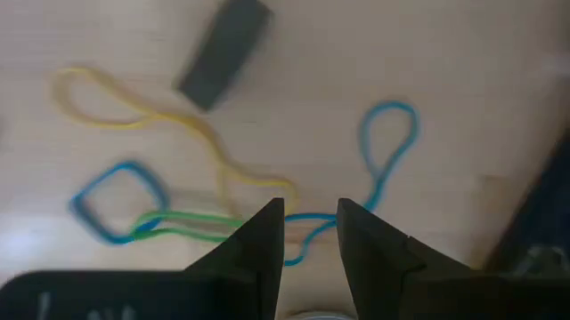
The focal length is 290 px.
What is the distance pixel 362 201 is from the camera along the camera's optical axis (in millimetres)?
166

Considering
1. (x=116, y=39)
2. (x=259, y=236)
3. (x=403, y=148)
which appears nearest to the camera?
(x=259, y=236)

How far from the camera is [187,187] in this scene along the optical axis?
16.4 centimetres

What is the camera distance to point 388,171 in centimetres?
15.5

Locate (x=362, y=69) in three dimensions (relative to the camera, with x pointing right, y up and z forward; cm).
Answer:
(3.5, 3.9, 12.7)

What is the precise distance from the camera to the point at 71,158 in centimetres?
15.5

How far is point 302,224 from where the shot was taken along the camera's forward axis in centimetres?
17.7

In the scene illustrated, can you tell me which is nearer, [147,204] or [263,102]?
[263,102]

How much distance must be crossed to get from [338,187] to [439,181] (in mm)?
55

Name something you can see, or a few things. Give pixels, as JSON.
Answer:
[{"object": "blue rubber band", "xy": [387, 147]}]

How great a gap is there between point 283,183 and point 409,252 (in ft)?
0.337

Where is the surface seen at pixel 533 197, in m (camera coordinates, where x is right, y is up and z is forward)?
(0.140, -0.022, 0.160)

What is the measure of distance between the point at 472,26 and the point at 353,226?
0.099 meters

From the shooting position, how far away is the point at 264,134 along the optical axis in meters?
0.145

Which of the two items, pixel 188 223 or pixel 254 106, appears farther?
pixel 188 223

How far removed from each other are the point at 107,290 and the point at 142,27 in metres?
0.118

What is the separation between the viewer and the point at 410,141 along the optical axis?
0.477ft

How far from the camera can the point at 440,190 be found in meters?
0.161
